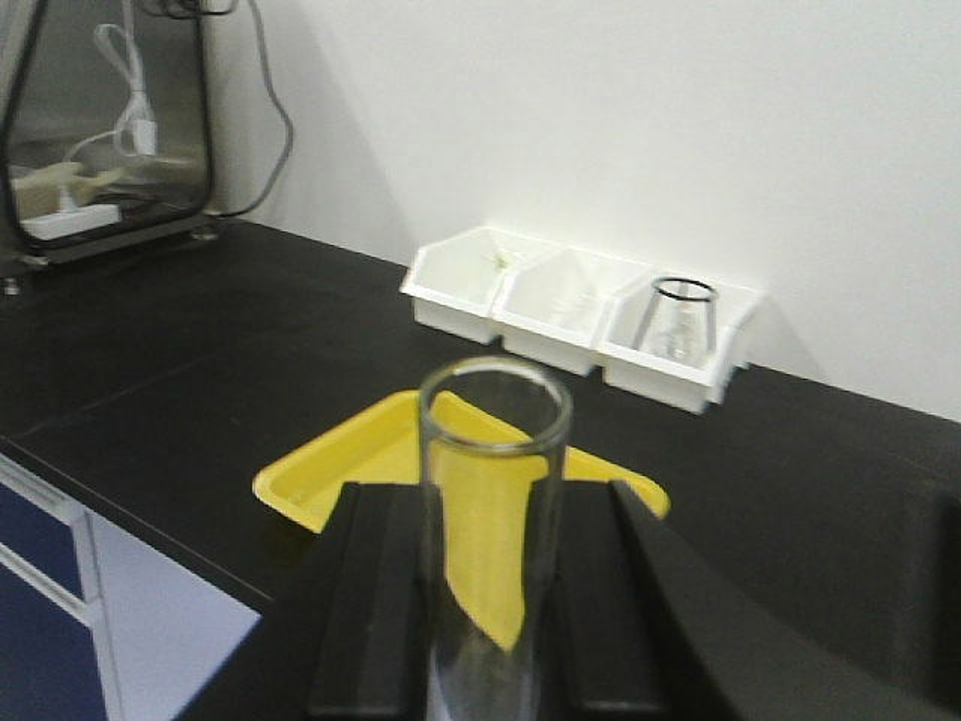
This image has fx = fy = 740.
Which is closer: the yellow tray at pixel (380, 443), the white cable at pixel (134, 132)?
the yellow tray

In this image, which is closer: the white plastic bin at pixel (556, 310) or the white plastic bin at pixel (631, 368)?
the white plastic bin at pixel (631, 368)

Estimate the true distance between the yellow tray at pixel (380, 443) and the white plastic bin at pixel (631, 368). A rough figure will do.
35 cm

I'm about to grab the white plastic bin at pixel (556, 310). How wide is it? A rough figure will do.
16 cm

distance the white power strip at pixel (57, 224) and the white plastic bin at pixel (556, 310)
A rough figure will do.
83 cm

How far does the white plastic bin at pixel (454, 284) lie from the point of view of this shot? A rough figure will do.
119 cm

